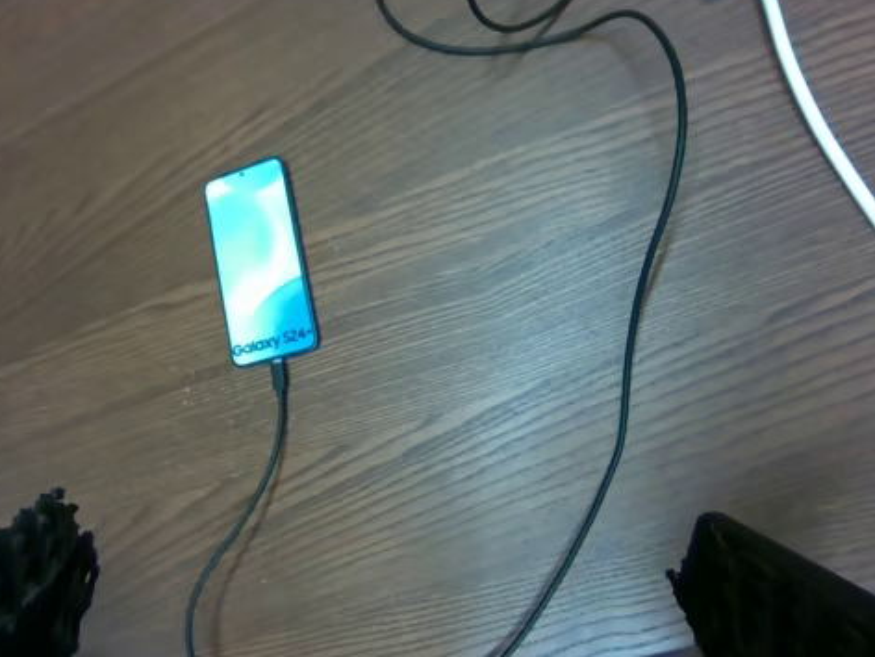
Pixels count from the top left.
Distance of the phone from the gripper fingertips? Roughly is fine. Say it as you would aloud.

Thirty-nine centimetres.

